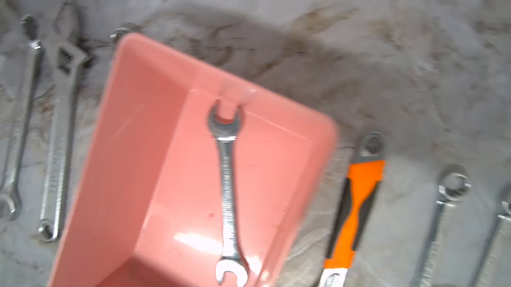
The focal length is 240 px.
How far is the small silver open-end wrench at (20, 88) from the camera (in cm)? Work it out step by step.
True span ≈ 22.7 cm
Opposite edges: (3, 216), (31, 15)
Apparent span = sqrt((31 - 3)^2 + (216 - 15)^2) = 203 px
Distance from the camera = focal length * true span / apparent span = 240 * 22.7 / 203 = 26.8 cm
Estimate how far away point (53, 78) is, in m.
0.27
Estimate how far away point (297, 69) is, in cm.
22.2
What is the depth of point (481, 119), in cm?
19.9
